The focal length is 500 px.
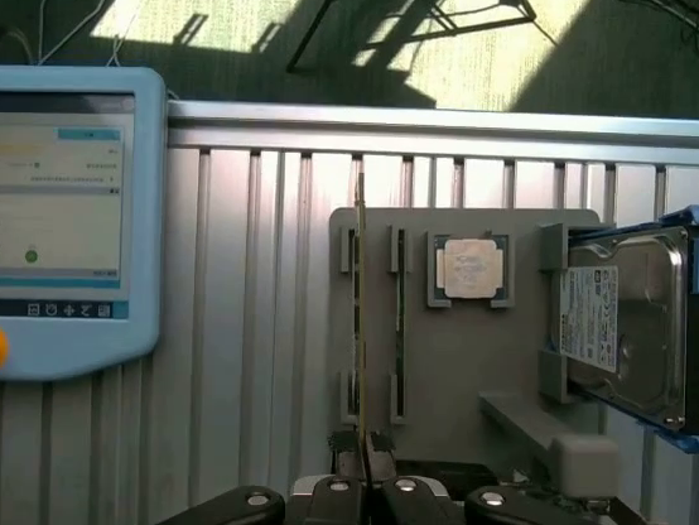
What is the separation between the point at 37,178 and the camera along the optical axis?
0.355 meters

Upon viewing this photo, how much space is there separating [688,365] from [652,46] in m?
1.318

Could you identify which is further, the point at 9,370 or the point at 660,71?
the point at 660,71

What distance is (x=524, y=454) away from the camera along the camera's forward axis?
38.0 cm

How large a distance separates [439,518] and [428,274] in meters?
0.288

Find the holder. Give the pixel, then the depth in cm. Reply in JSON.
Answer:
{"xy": [476, 389], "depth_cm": 38.1}

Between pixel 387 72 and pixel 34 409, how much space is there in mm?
1088

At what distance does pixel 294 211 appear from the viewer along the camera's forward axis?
0.390m

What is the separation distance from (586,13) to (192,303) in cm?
129.8

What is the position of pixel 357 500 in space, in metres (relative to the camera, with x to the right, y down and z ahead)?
(0.002, 0.048, 0.098)

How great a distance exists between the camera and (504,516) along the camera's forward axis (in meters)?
0.091

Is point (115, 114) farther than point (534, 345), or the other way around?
point (534, 345)

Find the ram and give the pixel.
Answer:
[360,323]

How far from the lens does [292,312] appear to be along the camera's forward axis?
386 mm

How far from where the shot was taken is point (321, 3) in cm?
124.3

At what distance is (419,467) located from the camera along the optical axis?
1.114ft

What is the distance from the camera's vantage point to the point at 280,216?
391mm

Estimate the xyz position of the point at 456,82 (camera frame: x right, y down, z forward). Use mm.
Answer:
(260, -440, 1236)
